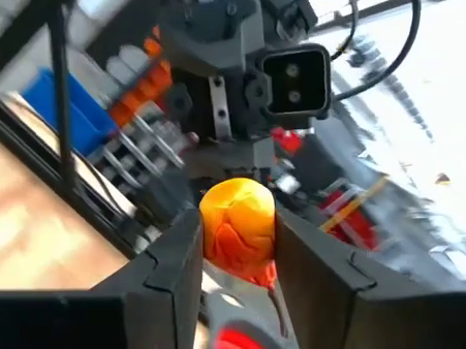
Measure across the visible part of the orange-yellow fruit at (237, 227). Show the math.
True size ~ 2.9 cm
Opposite edges: (237, 179), (237, 276)
Apparent size = 276 - 179 = 97 px
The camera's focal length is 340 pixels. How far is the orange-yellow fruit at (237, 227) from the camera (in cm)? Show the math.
Depth = focal length * true size / apparent size = 340 * 2.9 / 97 = 10.2 cm
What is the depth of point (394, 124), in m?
4.394
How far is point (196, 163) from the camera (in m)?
0.208
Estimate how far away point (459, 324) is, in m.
0.036
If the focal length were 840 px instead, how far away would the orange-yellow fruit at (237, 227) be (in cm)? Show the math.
Depth = focal length * true size / apparent size = 840 * 2.9 / 97 = 25.1 cm
